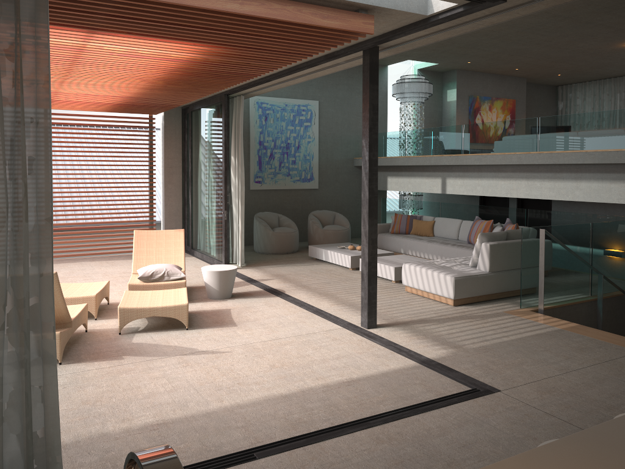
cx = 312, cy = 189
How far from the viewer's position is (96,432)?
11.3ft

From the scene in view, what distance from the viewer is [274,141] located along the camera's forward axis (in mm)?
12073

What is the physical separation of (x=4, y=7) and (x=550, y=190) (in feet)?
27.1

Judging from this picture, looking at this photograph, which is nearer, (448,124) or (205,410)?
(205,410)

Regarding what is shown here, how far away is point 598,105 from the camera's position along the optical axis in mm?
15539

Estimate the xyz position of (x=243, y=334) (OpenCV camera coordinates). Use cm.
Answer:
(-70, 149, 553)

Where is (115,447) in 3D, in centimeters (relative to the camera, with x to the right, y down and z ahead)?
(-119, 156, 327)

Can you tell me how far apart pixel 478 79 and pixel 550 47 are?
298 centimetres

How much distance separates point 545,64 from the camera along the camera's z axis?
13.3 meters

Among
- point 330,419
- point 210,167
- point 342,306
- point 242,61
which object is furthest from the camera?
point 210,167

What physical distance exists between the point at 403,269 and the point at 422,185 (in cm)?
438

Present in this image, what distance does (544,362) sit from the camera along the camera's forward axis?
4.69m

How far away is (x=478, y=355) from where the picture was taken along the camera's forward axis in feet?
15.9

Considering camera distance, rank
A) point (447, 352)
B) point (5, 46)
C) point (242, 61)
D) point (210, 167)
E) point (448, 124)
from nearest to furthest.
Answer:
point (5, 46)
point (447, 352)
point (242, 61)
point (210, 167)
point (448, 124)

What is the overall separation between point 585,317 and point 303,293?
3662 millimetres

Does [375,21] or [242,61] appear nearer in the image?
[375,21]

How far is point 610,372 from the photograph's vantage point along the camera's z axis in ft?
14.6

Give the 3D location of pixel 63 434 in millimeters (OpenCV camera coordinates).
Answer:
(-1578, 1556, 3423)

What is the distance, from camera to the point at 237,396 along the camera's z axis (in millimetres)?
4006

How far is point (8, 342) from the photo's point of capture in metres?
2.45

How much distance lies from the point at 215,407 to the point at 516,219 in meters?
7.63

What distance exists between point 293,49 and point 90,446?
136 inches

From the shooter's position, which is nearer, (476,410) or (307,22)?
(476,410)
